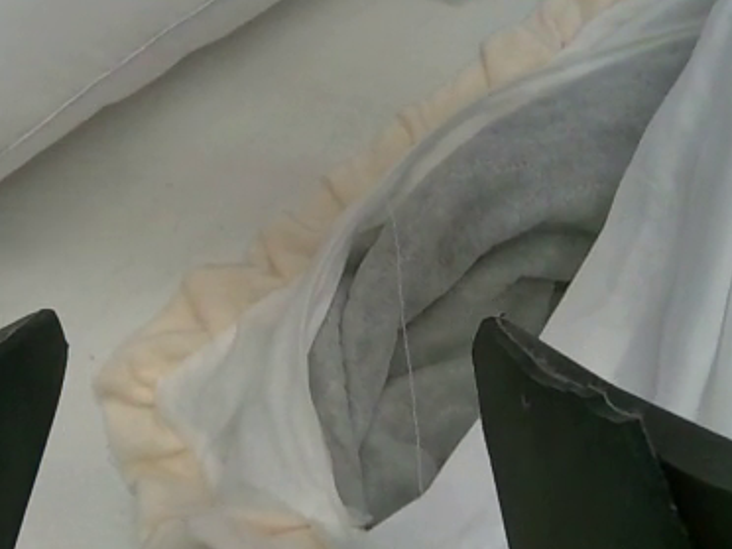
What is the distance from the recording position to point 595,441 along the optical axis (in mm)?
97

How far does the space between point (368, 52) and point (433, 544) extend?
0.279m

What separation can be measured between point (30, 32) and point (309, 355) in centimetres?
18.1

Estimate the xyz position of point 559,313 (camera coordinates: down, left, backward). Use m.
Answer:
(0.015, -0.075, -0.310)

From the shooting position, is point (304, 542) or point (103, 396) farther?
point (103, 396)

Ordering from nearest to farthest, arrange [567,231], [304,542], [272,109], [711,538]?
[711,538]
[304,542]
[567,231]
[272,109]

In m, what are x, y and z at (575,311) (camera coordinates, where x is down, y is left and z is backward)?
(0.014, -0.081, -0.308)

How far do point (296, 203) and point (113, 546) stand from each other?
20.0 cm

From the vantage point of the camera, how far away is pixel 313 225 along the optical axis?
0.404 meters

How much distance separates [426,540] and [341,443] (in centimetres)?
8.1

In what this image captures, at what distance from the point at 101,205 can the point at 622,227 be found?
10.95 inches

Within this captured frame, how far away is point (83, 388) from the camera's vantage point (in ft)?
1.333

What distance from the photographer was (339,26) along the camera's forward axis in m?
0.432

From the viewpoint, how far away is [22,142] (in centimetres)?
34.2

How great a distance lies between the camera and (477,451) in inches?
9.76

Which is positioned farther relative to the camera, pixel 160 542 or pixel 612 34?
pixel 612 34

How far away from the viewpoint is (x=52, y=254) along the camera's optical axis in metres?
0.425

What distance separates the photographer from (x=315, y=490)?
0.281 meters

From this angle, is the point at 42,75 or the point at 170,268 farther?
the point at 170,268

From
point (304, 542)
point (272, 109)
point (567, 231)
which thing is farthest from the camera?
point (272, 109)

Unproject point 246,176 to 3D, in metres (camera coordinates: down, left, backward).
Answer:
(-0.054, 0.066, -0.420)

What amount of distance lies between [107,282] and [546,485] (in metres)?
0.347

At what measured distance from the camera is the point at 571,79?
375mm
